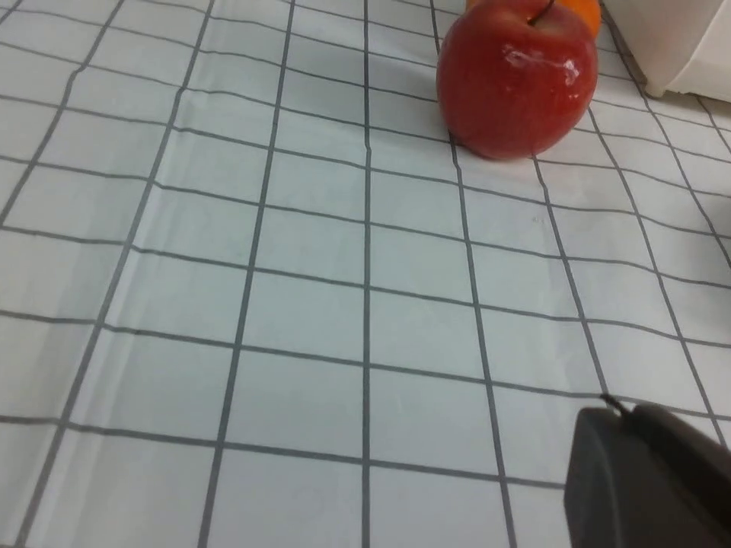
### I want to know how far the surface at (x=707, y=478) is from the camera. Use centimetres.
I'd estimate 9.4 centimetres.

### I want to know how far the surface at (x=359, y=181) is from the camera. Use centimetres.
I'd estimate 33.2 centimetres.

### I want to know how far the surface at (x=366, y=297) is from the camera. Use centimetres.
I'd estimate 28.0 centimetres.

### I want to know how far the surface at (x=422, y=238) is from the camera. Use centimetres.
I'd estimate 31.4 centimetres.

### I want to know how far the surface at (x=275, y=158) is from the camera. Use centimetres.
I'd estimate 32.8 centimetres.

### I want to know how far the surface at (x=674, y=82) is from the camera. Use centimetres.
I'd estimate 44.5 centimetres.

